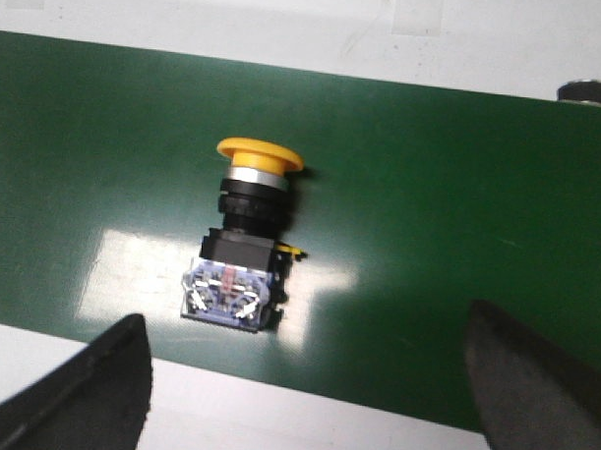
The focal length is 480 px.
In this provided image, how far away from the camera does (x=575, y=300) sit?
0.689ft

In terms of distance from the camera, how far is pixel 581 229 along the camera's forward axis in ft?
0.706

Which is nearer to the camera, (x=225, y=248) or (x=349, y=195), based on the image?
(x=225, y=248)

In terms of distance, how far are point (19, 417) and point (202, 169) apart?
0.174 metres

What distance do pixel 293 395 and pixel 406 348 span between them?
0.097m

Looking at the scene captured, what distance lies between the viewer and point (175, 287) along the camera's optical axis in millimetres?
229

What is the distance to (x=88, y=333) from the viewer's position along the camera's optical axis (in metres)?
0.229

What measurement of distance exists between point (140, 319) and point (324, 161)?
0.142 metres

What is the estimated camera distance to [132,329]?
0.104 metres

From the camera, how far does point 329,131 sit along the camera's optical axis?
0.771 feet

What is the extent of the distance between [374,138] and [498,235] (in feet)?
0.236

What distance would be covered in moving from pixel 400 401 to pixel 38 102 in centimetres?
23.1

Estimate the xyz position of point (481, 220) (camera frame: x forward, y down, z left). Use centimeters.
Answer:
(22.0, -0.2, -8.2)

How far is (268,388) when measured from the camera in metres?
0.285

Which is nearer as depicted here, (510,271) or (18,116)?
(510,271)

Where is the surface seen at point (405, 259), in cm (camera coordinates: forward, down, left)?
(22.1, 1.6, -4.8)

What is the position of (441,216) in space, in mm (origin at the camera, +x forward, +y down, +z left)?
(222, -4, -65)

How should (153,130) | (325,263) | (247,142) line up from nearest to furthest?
(247,142) → (325,263) → (153,130)

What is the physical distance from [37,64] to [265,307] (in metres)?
0.181

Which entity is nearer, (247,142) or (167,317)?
(247,142)

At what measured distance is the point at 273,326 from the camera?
0.726 ft

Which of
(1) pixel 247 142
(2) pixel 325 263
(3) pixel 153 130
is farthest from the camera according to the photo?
(3) pixel 153 130

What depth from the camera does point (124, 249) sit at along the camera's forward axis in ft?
0.770
